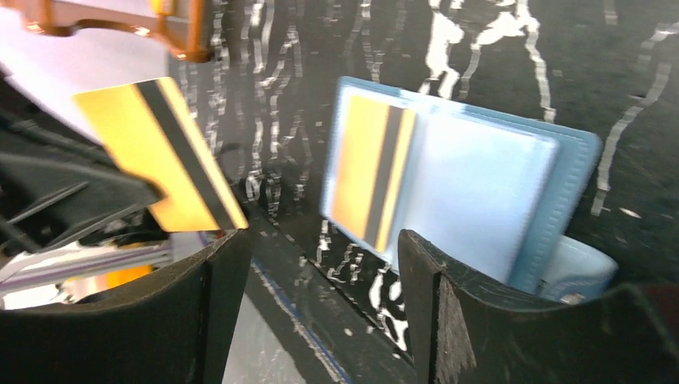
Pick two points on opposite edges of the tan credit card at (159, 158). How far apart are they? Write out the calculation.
True size ≈ 8.2 cm
Endpoints: (121, 85), (197, 231)
Size in pixels = √((197 - 121)² + (231 - 85)²) = 165 px
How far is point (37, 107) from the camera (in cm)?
18.4
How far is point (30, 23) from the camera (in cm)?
38.8
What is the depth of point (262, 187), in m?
0.358
